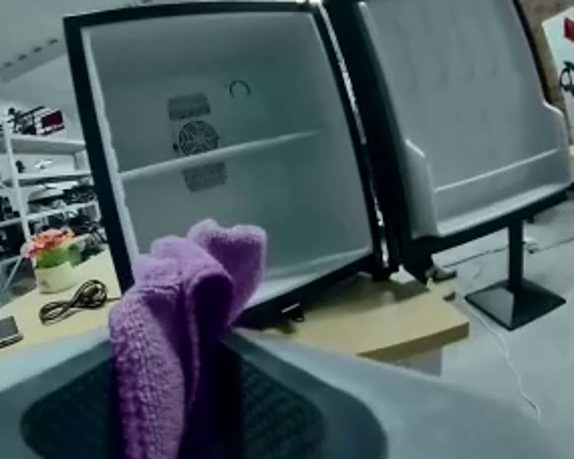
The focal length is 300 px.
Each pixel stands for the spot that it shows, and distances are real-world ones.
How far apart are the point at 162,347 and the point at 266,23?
50.5 cm

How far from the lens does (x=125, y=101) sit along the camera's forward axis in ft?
1.570

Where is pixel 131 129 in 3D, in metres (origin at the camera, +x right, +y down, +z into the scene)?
(-0.280, -0.183, 0.492)

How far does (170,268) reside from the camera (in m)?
0.086

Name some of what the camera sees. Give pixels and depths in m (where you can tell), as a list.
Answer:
- cloth (170, 401): 0.082 m
- open fridge (232, 164)

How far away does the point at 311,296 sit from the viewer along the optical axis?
1.556 feet

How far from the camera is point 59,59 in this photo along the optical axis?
2.376 metres

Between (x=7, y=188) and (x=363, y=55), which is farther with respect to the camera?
(x=7, y=188)

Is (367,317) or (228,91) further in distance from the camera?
(228,91)

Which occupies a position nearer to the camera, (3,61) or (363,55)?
(363,55)

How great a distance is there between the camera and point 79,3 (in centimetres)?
179.8

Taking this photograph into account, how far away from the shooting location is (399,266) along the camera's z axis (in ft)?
1.846

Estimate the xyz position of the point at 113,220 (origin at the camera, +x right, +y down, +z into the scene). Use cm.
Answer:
(-19.5, -0.6, 31.2)

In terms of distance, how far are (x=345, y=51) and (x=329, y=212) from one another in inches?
10.40

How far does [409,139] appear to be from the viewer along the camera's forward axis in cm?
45.7

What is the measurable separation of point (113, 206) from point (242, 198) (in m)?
0.315

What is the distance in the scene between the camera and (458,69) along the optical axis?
0.465 meters

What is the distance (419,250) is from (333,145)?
0.705 ft
